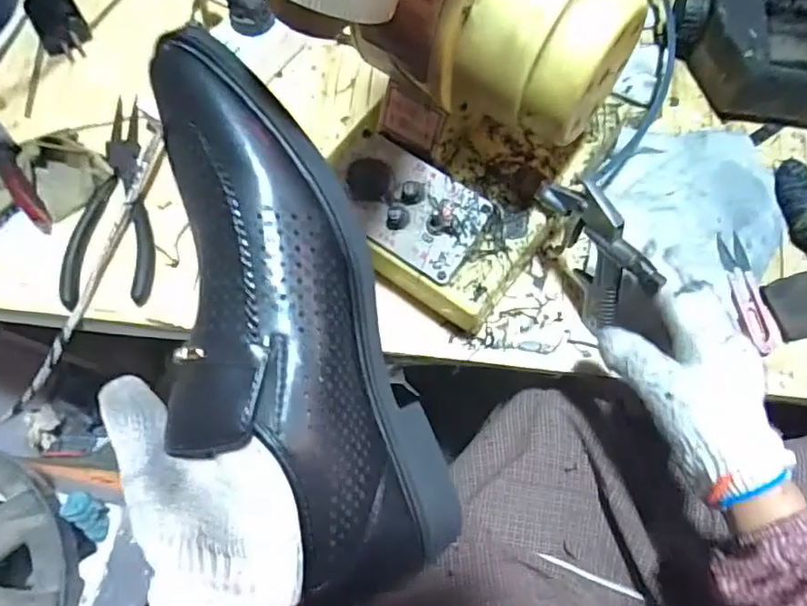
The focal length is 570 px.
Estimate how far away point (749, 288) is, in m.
0.463
